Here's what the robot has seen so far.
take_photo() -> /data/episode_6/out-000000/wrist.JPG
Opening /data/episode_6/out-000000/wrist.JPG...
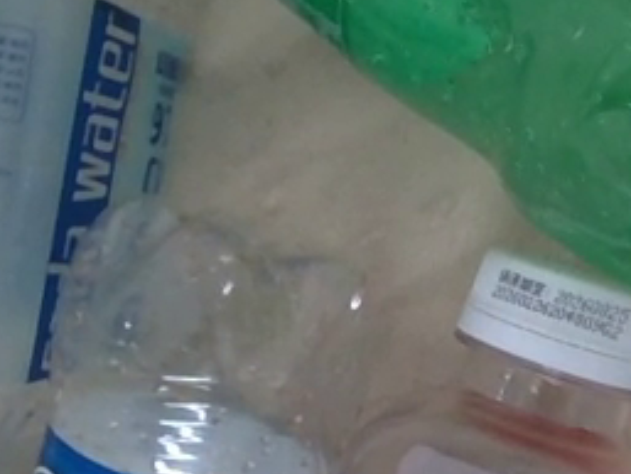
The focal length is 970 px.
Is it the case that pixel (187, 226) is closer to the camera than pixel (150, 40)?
yes
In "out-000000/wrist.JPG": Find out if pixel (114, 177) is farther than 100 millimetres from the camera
yes
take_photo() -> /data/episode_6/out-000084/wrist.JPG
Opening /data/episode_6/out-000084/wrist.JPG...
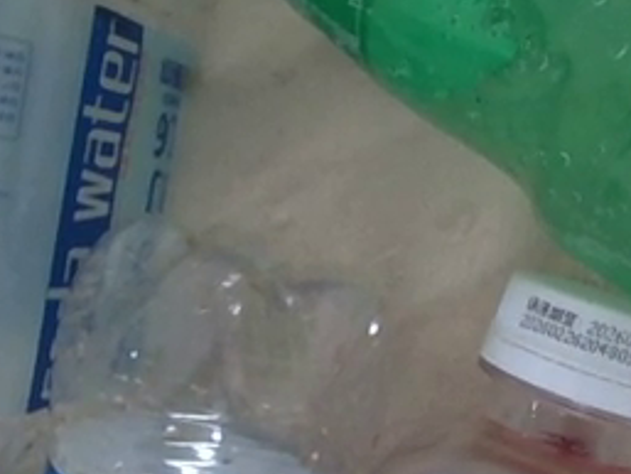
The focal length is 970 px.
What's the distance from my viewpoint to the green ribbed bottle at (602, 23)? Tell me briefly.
135 millimetres from the camera.
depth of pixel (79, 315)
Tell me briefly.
Estimated at 177 millimetres.
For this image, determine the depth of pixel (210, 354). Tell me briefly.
Approximately 162 millimetres.
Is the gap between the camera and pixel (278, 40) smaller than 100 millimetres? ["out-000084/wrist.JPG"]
no
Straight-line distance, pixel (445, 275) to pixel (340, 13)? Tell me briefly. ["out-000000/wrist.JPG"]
I get 67 millimetres.
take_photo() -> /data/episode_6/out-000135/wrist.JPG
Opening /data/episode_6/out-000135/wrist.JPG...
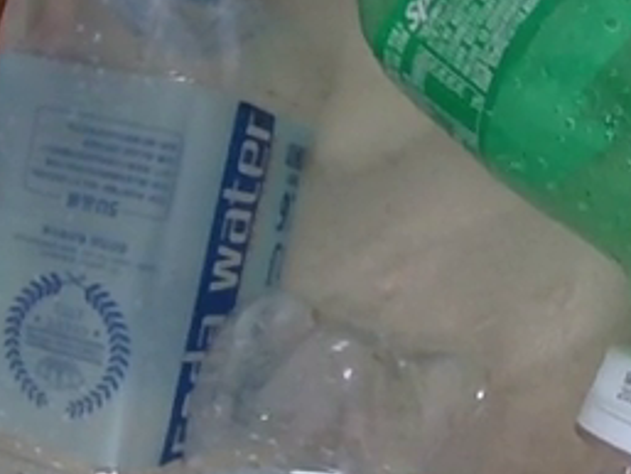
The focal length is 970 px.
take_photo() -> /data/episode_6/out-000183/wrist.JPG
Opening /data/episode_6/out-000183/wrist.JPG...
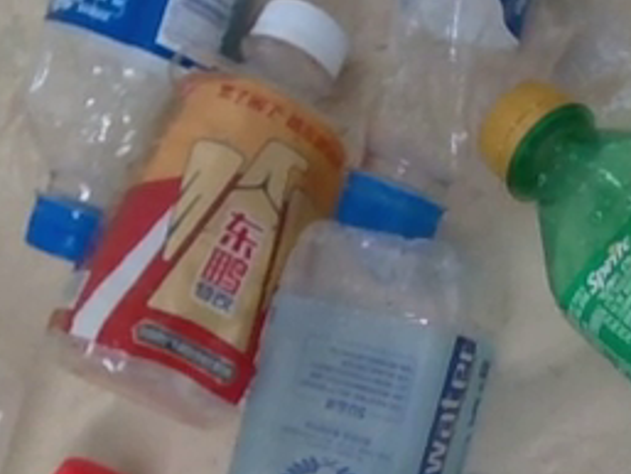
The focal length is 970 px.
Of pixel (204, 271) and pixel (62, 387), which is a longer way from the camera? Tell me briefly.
It's pixel (62, 387).
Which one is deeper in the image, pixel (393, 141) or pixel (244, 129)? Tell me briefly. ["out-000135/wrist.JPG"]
Pixel (393, 141), by depth.
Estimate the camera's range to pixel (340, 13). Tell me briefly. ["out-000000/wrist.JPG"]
175 millimetres, roughly.
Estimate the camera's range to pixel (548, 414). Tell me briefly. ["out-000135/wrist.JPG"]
About 213 millimetres from the camera.
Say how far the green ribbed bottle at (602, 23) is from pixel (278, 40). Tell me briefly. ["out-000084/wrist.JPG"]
It comes to 99 millimetres.
